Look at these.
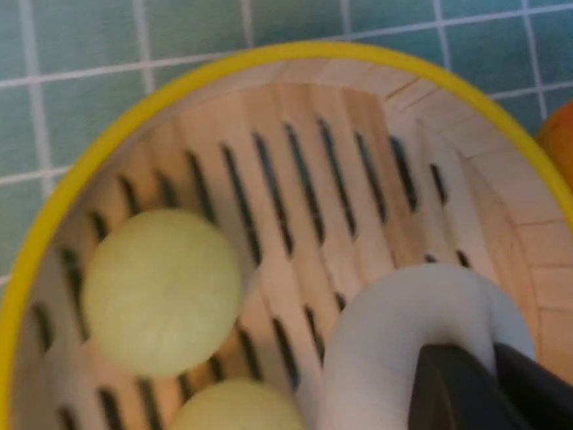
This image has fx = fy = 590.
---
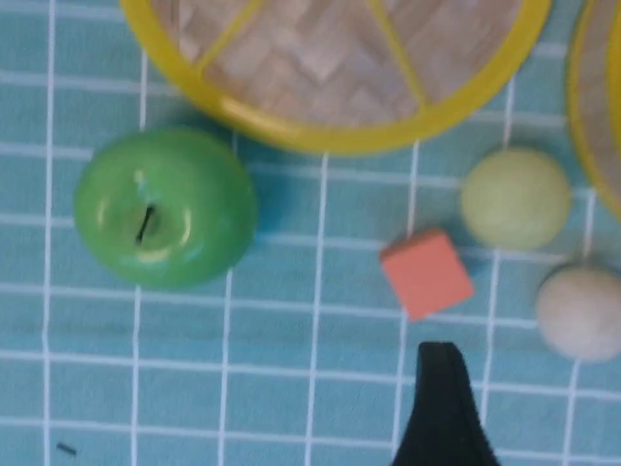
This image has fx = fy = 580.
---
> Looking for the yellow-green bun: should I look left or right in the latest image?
right
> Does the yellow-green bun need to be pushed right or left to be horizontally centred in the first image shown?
right
